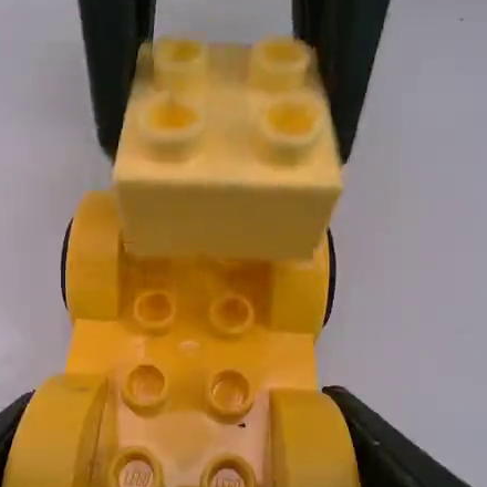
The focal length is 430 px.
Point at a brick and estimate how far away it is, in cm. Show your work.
Location: (226, 215)
Edge pixels: (117, 149), (338, 149)
Span in the image = 338 - 117 = 221 px
Actual span ≈ 3.2 cm
Distance from the camera = focal length · actual span / span in the image = 430 · 3.2 / 221 = 6.2 cm
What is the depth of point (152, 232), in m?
0.072
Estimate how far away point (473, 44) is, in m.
0.187
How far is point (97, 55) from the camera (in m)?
0.068
